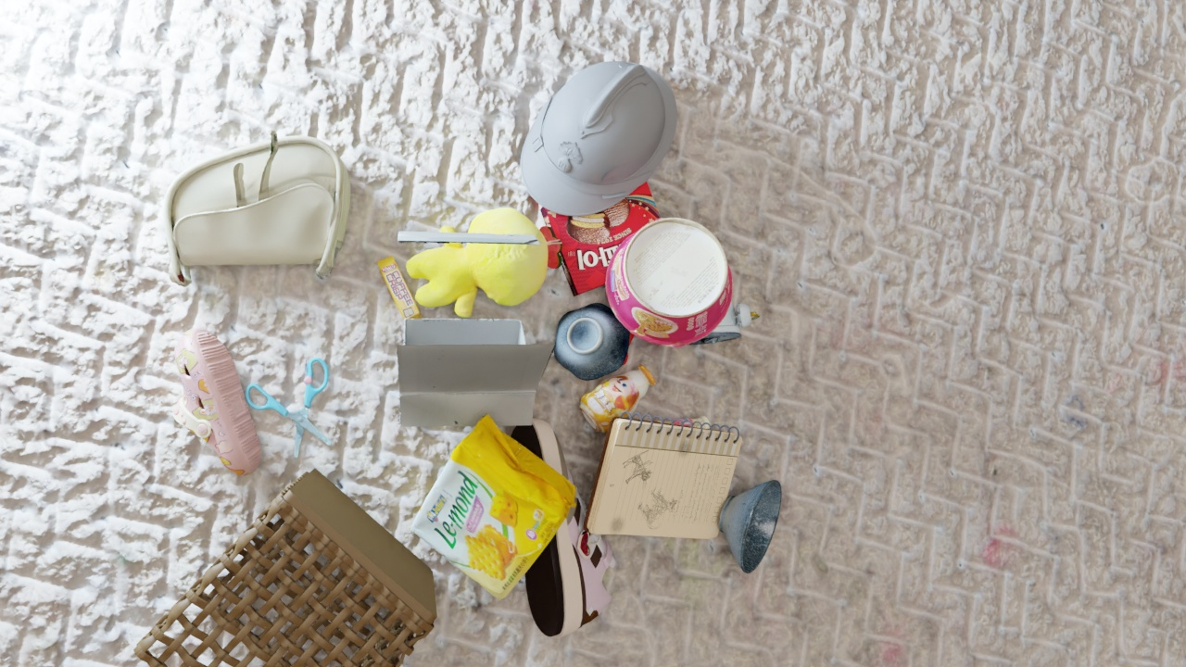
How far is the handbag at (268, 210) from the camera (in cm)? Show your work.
Opposite edges: (164, 209), (349, 209)
True span across the line of sight: about 23.6 cm
Span in pixels = 349 - 164 = 185 px
Focal length: about 850 px
Depth = focal length * true span / span in pixels = 850 * 23.6 / 185 = 108.4 cm
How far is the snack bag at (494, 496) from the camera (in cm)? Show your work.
Opposite edges: (534, 452), (450, 562)
True span across the line of sight: about 17.5 cm
Span in pixels = sqrt((534 - 450)^2 + (562 - 452)^2) = 138 px
Depth = focal length * true span / span in pixels = 850 * 17.5 / 138 = 107.8 cm
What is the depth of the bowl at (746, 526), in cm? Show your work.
Opposite edges: (776, 480), (744, 572)
True span across the line of sight: about 13.8 cm
Span in pixels = sqrt((776 - 744)^2 + (572 - 480)^2) = 97 px
Depth = focal length * true span / span in pixels = 850 * 13.8 / 97 = 120.9 cm
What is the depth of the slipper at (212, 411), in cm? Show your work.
Opposite edges: (191, 330), (239, 475)
True span across the line of sight: about 19.1 cm
Span in pixels = sqrt((239 - 191)^2 + (475 - 330)^2) = 153 px
Depth = focal length * true span / span in pixels = 850 * 19.1 / 153 = 106.1 cm
